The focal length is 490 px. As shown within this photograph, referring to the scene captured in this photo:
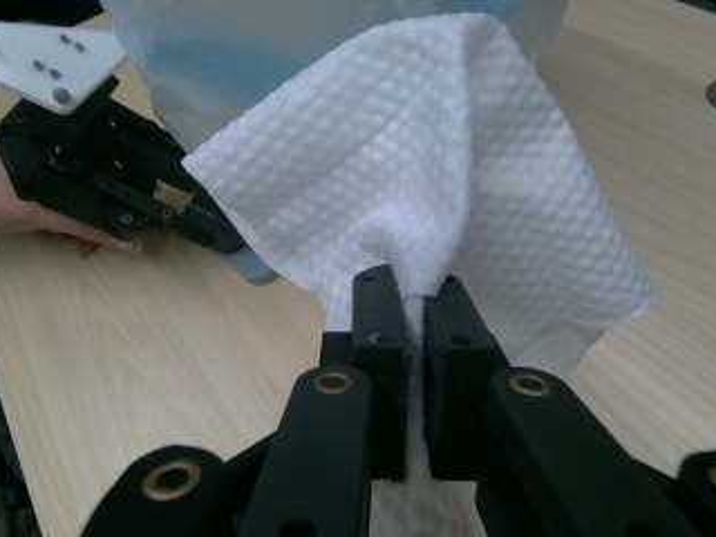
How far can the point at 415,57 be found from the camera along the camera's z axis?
9.7cm

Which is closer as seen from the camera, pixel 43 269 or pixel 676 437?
pixel 676 437

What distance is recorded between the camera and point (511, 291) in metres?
0.13

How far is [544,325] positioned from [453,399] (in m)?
0.08

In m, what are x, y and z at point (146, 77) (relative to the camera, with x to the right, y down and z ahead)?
(-0.092, -0.083, 0.209)

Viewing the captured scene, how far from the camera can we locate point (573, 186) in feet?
0.35

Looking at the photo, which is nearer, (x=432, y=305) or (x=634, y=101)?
(x=432, y=305)

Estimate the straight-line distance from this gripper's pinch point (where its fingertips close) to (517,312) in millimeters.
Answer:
43

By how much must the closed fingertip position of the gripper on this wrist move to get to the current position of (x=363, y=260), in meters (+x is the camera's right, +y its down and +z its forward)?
(-0.006, -0.008, 0.008)

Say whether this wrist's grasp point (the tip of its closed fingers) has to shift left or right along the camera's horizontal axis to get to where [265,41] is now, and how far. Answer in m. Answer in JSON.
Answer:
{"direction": "left", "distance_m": 0.042}

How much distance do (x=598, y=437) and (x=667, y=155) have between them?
33.9 centimetres

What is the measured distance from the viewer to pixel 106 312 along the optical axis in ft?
1.02

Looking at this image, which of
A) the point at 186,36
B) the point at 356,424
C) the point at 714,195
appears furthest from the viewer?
the point at 714,195

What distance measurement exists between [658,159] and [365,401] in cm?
34.3

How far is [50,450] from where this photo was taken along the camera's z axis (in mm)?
263

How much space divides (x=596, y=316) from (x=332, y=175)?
82mm

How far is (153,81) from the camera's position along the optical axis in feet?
0.68

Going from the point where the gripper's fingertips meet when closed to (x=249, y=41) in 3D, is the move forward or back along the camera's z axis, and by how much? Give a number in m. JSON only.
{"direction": "forward", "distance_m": 0.067}

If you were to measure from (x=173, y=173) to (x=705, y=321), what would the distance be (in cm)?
31.4

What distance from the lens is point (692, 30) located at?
0.40 m

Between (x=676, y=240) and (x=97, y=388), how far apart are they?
13.92 inches

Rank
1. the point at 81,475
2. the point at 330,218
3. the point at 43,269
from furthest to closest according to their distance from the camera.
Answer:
the point at 43,269 > the point at 81,475 > the point at 330,218

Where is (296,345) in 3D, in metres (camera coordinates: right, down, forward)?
(-0.036, 0.045, 0.282)

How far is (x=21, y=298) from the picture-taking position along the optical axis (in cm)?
32.6

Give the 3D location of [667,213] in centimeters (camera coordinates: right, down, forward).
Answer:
(19.2, -3.4, 30.1)

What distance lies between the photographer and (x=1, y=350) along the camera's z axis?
0.30 meters

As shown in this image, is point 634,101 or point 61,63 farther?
point 634,101
